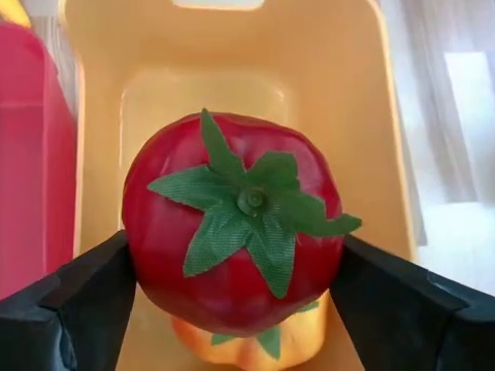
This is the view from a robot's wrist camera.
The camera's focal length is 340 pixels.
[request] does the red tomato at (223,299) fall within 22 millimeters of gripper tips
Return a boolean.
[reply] false
